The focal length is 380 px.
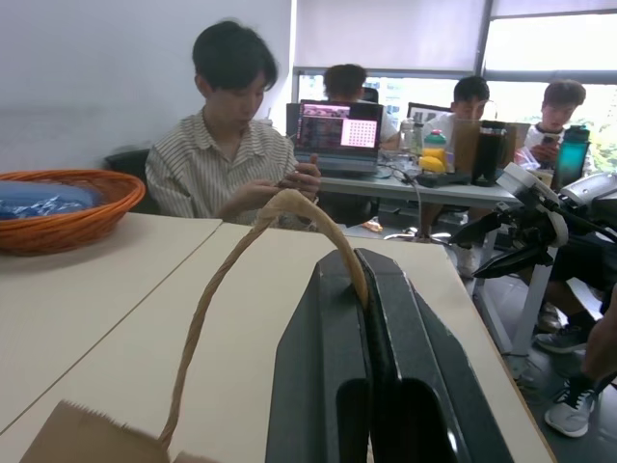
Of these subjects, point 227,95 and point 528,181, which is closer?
point 528,181

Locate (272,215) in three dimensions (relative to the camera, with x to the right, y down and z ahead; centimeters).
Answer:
(-0.9, -0.4, 9.1)

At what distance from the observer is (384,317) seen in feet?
0.216

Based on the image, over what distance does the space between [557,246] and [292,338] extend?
1.462 feet

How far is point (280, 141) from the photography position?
3.473 feet

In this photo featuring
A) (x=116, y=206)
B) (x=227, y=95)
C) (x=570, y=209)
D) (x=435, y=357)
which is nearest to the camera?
(x=435, y=357)

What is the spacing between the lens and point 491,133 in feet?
4.076

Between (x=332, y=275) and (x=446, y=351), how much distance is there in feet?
0.083

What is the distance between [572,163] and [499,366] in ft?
3.104

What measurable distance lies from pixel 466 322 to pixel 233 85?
714 mm

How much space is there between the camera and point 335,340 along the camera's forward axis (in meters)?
0.062

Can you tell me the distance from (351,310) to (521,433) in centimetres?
33.3

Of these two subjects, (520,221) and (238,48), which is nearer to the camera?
(520,221)

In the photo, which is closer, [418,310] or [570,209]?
[418,310]

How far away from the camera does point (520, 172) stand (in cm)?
43.6

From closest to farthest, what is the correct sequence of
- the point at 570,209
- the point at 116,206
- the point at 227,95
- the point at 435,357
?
the point at 435,357, the point at 570,209, the point at 116,206, the point at 227,95

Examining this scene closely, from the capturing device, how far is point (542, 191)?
1.381 feet

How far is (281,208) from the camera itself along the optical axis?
0.283ft

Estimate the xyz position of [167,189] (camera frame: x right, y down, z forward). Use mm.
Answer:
(-352, -106, 930)

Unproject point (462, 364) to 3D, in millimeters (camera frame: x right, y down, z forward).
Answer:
(25, 22, 62)

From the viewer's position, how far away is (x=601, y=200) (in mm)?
408

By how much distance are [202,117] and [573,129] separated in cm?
101.7

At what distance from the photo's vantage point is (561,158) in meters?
1.089
